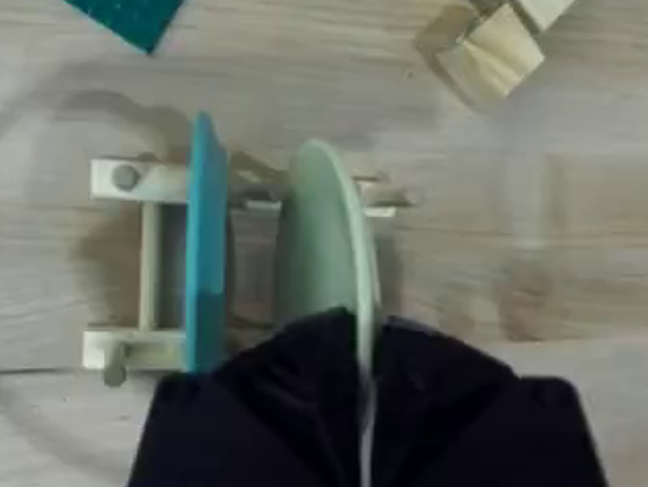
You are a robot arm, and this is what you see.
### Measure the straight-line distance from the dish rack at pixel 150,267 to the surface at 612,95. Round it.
Around 24 centimetres

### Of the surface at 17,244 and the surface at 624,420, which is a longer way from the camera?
The surface at 624,420

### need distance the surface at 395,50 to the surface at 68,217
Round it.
Around 16 centimetres

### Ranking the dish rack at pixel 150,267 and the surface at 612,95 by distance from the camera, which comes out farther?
The surface at 612,95

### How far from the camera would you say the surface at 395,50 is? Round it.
Around 34 centimetres

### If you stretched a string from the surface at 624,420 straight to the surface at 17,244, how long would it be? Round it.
Around 30 centimetres

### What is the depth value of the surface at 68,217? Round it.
Around 31 centimetres

